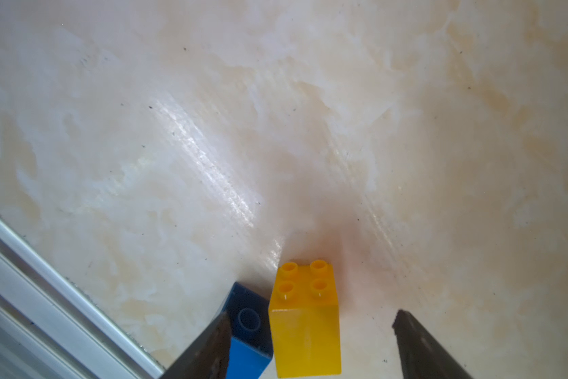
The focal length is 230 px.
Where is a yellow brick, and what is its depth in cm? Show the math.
Position in the image: (304, 305)
Edge pixels: (269, 321), (338, 316)
Apparent size = √((338 − 269)² + (321 − 316)²) = 69 px
Real size ≈ 3.1 cm
Depth = focal length × real size ÷ apparent size = 230 × 3.1 ÷ 69 = 10.3 cm
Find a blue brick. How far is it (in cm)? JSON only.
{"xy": [245, 305], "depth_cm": 12.7}
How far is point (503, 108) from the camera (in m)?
0.11
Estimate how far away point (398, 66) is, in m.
0.10
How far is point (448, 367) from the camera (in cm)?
6.5
